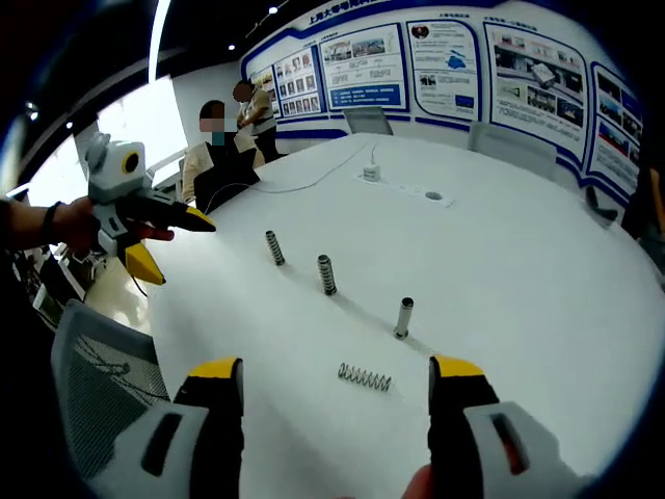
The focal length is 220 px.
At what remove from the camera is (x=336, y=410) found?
16.6cm

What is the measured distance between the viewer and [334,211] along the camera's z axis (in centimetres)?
43.4

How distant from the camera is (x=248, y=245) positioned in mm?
383

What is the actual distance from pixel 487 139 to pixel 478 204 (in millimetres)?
580

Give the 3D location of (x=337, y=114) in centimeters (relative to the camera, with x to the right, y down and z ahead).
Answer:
(0.5, -186.9, 243.0)

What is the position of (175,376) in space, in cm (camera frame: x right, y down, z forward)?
(-20.7, 15.3, 19.0)

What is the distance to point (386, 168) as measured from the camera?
23.26 inches

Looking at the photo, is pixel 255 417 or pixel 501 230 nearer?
pixel 255 417

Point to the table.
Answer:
(540, 270)

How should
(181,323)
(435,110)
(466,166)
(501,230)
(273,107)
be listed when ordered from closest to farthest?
(181,323), (501,230), (466,166), (435,110), (273,107)

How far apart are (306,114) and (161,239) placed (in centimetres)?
333.1

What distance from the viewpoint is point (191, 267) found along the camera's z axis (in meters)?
0.357

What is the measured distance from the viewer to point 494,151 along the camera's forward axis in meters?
0.680

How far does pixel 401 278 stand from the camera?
280 millimetres

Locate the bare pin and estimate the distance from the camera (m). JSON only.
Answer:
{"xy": [403, 318], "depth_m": 0.192}

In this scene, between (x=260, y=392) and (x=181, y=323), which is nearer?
(x=260, y=392)

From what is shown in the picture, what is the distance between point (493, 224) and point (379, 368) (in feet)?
1.147

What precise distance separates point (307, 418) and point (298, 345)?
8.3cm

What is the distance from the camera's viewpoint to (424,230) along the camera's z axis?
353mm
